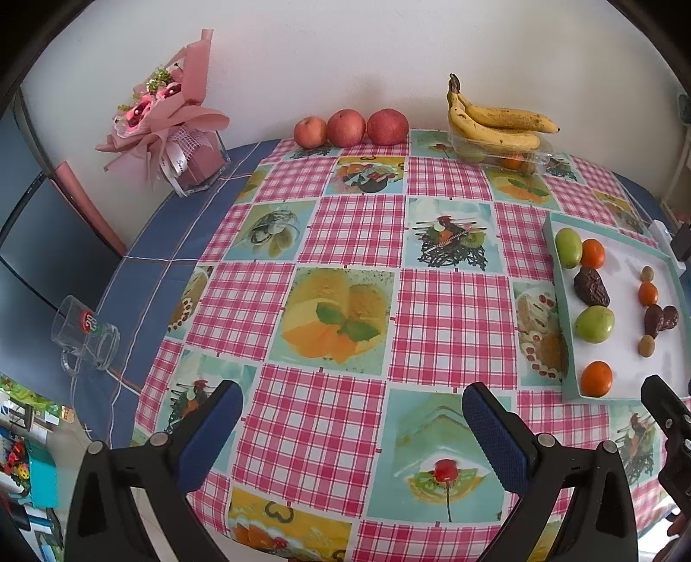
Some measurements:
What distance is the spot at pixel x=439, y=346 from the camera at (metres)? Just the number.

0.233

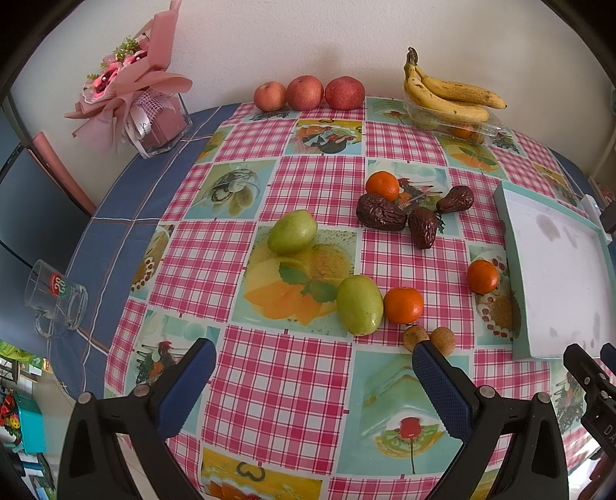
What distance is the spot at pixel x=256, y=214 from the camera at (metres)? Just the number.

0.278

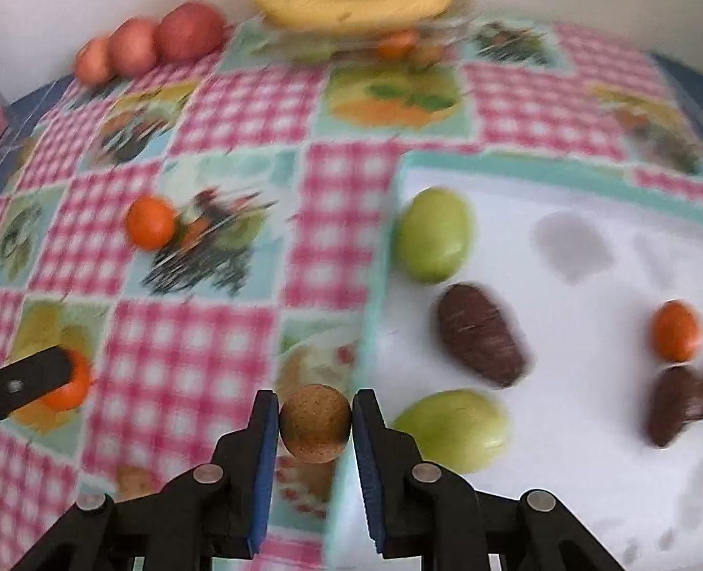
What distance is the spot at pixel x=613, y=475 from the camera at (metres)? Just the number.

0.151

